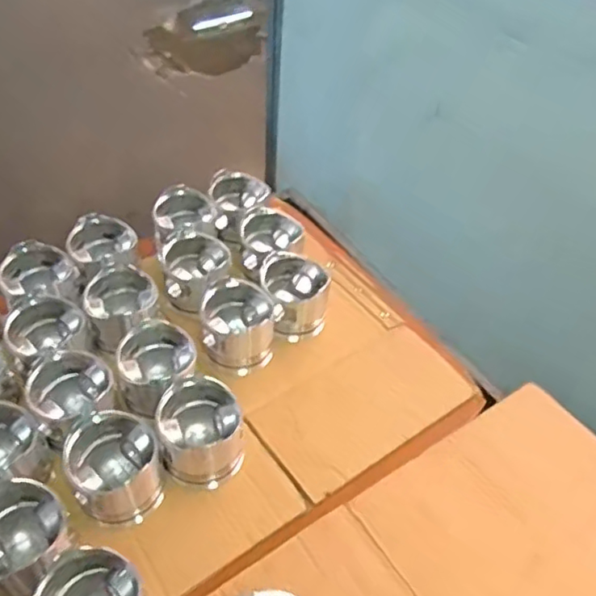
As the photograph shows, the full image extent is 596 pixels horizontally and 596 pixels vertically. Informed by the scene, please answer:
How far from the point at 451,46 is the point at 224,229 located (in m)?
0.751

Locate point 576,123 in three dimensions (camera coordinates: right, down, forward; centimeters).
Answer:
(55.3, -34.7, 119.3)

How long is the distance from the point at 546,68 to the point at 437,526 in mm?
932

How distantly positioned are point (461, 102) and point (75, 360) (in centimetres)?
103.9

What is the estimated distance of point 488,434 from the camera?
0.710m

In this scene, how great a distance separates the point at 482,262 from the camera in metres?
1.527

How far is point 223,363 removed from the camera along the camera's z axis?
75.7 centimetres

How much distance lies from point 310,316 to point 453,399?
207 mm

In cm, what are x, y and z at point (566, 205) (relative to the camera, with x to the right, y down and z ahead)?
(58.9, -20.3, 131.8)

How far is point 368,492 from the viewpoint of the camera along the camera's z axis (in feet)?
2.126

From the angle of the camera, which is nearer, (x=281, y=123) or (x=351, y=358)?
(x=351, y=358)

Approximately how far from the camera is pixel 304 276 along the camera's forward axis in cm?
80.5

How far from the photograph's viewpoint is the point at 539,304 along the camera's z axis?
4.781ft

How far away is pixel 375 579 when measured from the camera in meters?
0.589

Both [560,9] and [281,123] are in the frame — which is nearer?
[560,9]

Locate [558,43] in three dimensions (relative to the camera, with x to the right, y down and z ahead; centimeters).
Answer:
(48.2, -47.2, 111.2)

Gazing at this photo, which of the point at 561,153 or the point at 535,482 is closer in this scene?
the point at 535,482

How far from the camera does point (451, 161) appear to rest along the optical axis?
146.3cm

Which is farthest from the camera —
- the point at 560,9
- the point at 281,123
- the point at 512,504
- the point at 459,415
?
the point at 281,123

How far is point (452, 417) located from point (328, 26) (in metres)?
1.184

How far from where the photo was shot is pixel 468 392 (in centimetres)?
75.8

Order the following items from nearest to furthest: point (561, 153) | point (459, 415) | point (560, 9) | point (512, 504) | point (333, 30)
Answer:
1. point (512, 504)
2. point (459, 415)
3. point (560, 9)
4. point (561, 153)
5. point (333, 30)

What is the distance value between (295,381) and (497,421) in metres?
0.250
